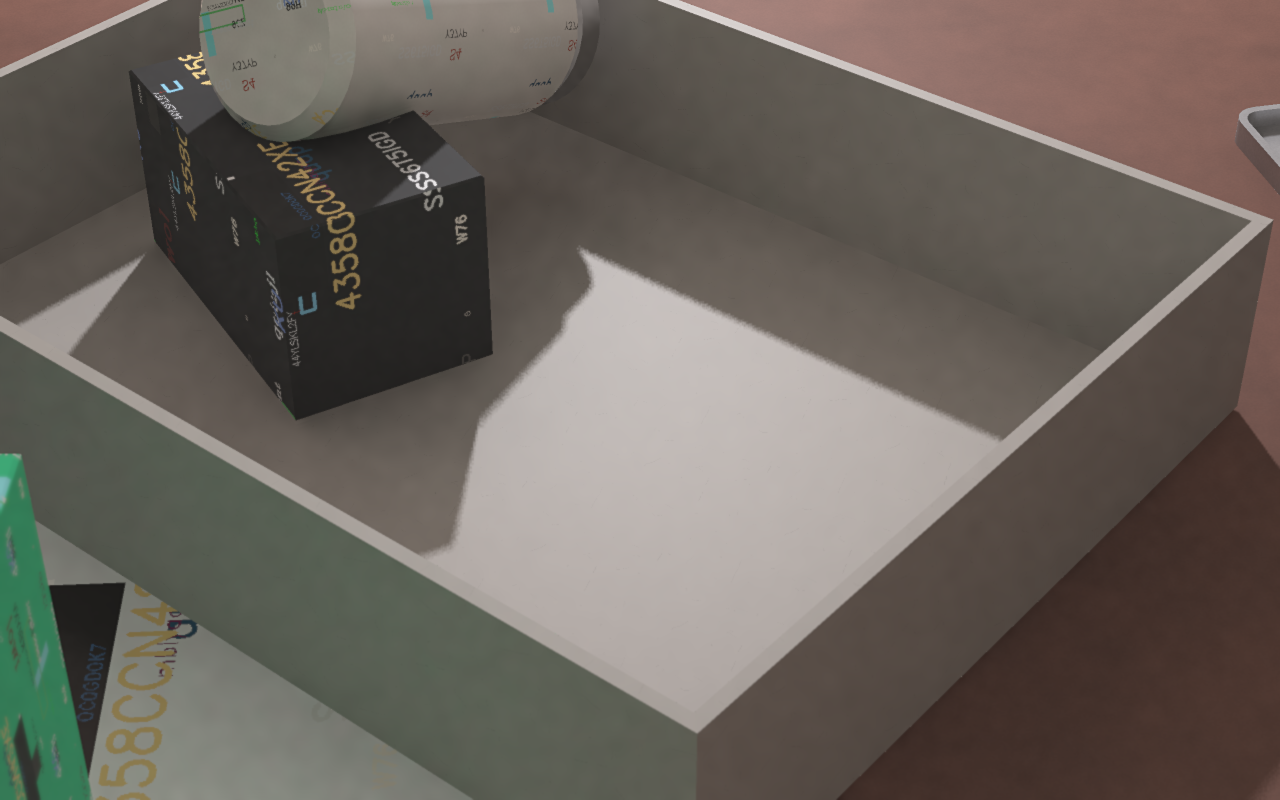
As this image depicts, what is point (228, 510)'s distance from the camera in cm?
64.3

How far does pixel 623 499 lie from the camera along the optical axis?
731 mm

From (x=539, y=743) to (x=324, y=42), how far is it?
0.868 feet

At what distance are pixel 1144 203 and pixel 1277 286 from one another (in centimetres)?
10.9

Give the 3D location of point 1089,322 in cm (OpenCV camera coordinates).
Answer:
(15.7, -2.7, 79.4)

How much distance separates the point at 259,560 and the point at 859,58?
1.433ft

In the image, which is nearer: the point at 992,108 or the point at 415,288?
the point at 415,288

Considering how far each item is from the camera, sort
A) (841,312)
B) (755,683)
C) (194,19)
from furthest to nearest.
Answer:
(194,19) → (841,312) → (755,683)

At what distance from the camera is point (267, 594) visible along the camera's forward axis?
0.65 m

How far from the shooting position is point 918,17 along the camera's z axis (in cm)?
101.0

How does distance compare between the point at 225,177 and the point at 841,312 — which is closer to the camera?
the point at 225,177

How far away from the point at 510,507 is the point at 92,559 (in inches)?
5.20

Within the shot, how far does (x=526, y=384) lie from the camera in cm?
78.1

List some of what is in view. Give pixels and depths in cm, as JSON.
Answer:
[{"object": "box", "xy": [318, 241], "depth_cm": 73.0}]

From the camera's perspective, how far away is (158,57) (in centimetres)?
86.4

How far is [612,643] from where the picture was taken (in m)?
0.68

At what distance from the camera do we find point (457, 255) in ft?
2.50

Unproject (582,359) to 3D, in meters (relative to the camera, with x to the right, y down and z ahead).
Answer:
(-0.020, -0.014, 0.793)
